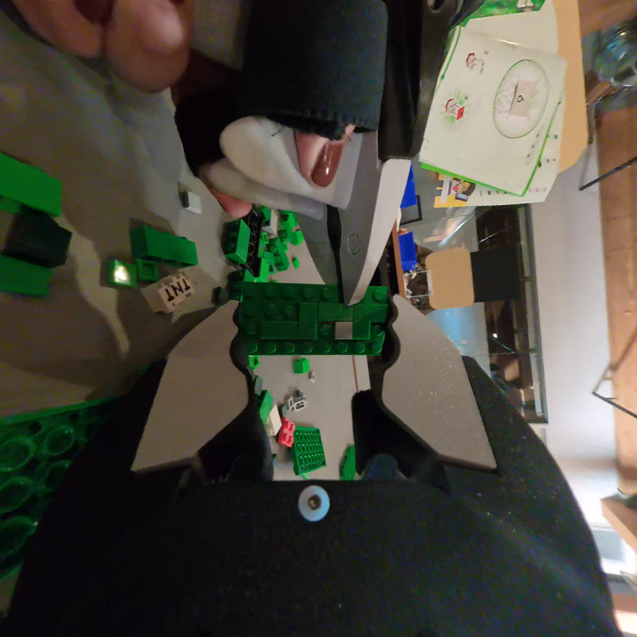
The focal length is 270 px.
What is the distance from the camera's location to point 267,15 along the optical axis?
6.1 centimetres

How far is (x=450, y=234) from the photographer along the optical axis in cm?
362.7

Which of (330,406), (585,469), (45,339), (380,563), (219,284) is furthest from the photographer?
(585,469)

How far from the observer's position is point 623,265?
9.642 feet

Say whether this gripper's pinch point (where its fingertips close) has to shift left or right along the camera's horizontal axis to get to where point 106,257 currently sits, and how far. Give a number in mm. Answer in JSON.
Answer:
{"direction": "left", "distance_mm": 68}

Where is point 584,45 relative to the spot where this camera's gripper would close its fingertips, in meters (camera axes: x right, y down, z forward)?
(2.732, -2.793, 2.604)

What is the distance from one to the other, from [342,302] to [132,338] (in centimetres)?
8.1

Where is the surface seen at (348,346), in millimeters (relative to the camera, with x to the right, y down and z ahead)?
(14, 13, 123)

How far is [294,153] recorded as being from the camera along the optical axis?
80mm

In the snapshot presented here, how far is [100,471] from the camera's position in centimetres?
5.8

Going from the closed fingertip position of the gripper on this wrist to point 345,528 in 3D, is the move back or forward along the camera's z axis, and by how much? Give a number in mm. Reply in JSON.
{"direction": "back", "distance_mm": 98}

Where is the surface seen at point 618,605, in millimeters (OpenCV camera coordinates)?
(2588, 2479, 2305)

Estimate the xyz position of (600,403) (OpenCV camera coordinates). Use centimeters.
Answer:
(339.0, 102.7, 321.4)

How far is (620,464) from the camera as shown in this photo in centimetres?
317.0

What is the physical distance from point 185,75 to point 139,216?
0.050 metres

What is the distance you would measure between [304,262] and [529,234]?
4.043 m

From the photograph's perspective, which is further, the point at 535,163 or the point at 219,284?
the point at 535,163

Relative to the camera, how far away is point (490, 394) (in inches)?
2.99

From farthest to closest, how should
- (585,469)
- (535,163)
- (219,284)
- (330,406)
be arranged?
(585,469) > (535,163) > (330,406) > (219,284)

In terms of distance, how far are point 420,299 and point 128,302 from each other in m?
1.781

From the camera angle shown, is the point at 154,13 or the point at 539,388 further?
the point at 539,388

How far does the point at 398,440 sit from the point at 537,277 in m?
4.163

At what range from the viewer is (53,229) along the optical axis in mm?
68

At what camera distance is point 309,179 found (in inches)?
3.35

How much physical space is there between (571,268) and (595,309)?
1.791 feet

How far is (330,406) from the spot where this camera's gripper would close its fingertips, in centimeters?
20.0

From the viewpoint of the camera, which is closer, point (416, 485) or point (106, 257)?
point (416, 485)
